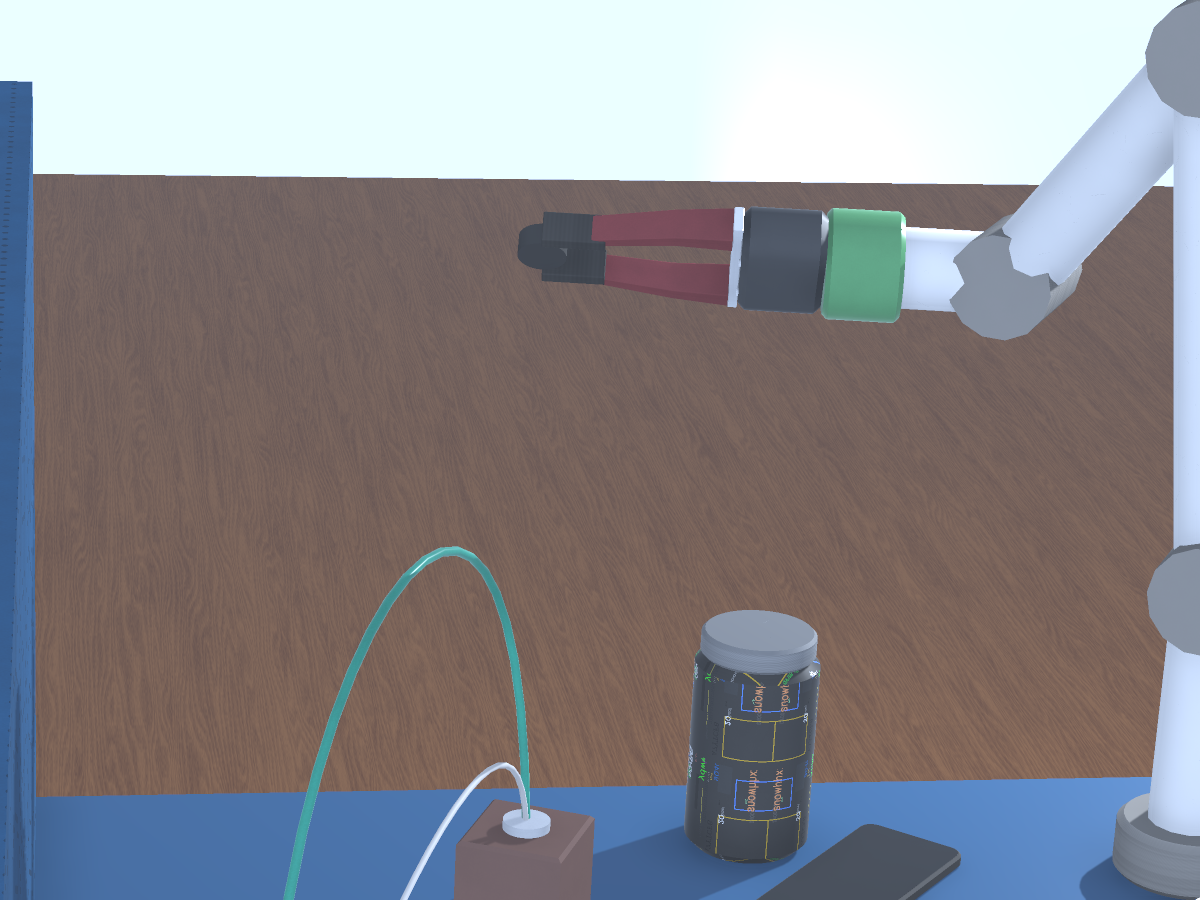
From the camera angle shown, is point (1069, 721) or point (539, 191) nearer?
point (1069, 721)

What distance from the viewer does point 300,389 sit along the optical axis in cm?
514.1

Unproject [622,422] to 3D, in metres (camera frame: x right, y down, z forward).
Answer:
(0.034, -0.042, 5.067)

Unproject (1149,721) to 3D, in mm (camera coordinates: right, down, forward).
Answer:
(668, 330, 4073)

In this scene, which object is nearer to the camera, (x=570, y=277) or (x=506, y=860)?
(x=506, y=860)

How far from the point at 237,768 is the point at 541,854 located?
84.66 inches

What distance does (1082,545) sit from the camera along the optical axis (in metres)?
4.65

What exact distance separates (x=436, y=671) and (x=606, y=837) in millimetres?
2103

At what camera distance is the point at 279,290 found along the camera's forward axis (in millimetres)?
5646

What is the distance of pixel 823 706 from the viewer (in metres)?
4.07

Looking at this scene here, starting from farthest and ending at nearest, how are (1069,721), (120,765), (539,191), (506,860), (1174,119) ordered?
(539,191)
(1069,721)
(120,765)
(1174,119)
(506,860)

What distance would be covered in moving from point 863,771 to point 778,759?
1.94 meters

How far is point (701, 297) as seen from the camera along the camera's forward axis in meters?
2.09

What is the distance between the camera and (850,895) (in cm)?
194.1

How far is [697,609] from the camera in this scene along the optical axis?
14.274 feet

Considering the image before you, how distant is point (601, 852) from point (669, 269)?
0.37m

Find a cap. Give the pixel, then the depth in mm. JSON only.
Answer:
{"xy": [536, 251], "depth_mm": 2058}

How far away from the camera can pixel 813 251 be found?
2.02m
